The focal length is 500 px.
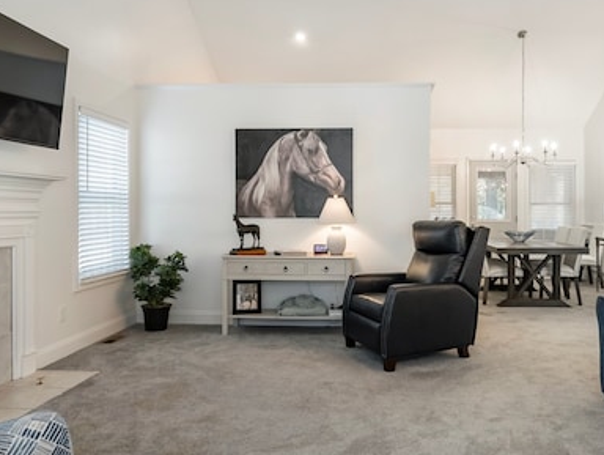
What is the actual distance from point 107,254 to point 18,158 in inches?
53.1

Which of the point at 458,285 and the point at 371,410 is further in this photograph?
the point at 458,285

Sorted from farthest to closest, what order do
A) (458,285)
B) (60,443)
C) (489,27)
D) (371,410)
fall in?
(489,27) → (458,285) → (371,410) → (60,443)

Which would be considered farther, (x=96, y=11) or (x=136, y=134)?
(x=136, y=134)

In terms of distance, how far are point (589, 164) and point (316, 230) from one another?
222 inches

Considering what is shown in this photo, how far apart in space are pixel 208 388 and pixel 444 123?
6.34 metres

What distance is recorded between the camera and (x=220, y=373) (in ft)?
11.7

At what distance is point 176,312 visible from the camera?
5.17 m

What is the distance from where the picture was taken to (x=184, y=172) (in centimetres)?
511

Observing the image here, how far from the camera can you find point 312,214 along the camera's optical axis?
4.93 metres

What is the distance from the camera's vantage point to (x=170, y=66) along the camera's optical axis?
5.72 m

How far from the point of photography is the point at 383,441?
246 centimetres

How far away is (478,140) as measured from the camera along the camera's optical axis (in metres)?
8.38

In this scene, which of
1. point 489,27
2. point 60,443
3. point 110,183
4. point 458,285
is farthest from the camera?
point 489,27

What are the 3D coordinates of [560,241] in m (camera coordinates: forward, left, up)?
(6.58, -3.55, -0.20)

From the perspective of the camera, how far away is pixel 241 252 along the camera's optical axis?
4774 millimetres

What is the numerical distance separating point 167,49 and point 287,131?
1777 mm

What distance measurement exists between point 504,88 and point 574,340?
14.2 ft

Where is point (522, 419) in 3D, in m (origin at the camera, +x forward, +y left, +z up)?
(2.62, -1.17, -1.01)

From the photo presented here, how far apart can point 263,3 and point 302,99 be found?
1.76 metres

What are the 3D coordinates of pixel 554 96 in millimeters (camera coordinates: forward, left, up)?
(7231, -3873, 1999)

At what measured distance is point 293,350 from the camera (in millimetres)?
4118

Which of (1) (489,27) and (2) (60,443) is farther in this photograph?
(1) (489,27)
